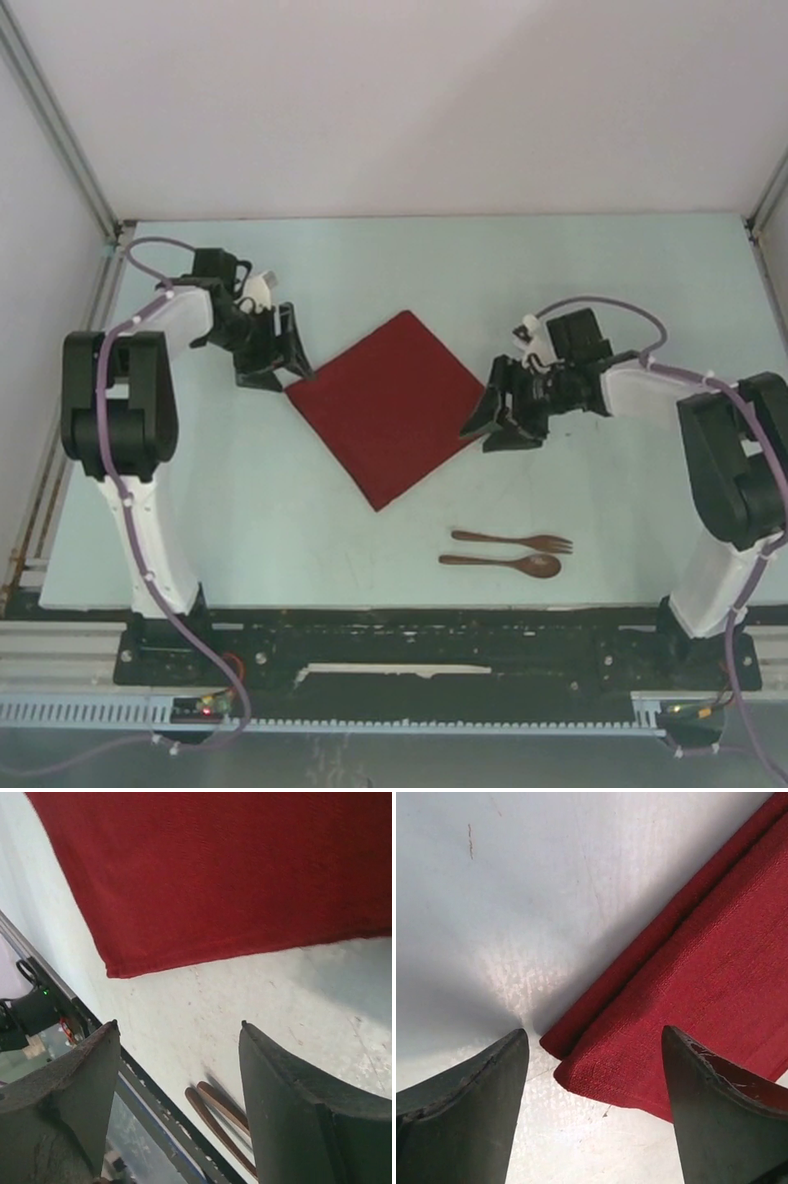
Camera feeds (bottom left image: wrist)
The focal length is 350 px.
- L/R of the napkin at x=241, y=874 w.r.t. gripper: Right
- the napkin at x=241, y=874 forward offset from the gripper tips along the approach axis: 4.8 centimeters
